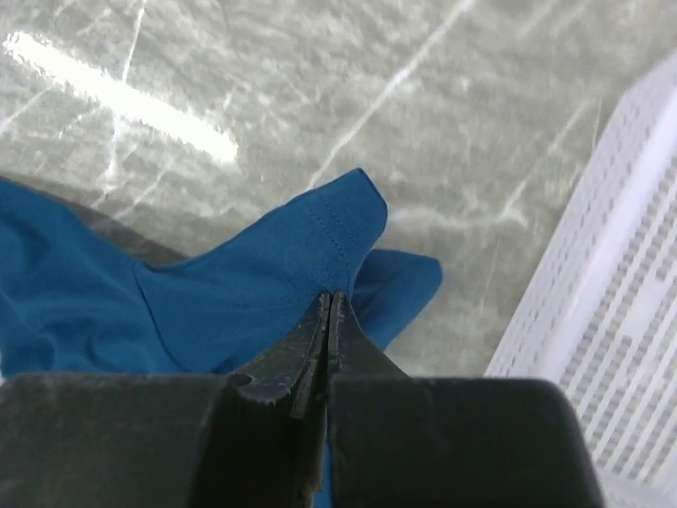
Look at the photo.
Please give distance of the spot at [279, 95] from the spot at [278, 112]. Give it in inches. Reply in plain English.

Looks like 0.4 in.

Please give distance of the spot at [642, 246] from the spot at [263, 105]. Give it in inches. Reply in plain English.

Looks like 11.6 in.

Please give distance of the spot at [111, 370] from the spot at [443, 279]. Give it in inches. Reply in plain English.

Looks like 9.1 in.

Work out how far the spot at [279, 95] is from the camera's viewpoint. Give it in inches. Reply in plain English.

The camera is 10.7 in from the spot at [279, 95].

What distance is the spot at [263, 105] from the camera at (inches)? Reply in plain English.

Somewhere near 10.7 in.

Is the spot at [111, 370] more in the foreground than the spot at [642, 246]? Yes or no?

Yes

